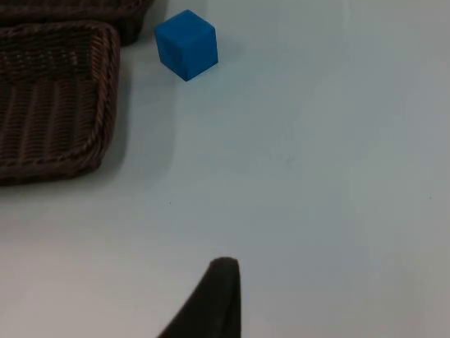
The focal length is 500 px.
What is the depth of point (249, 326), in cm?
38.9
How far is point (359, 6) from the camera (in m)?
0.659
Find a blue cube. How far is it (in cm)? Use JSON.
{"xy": [187, 44], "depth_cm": 53.5}
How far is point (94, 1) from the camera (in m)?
0.639
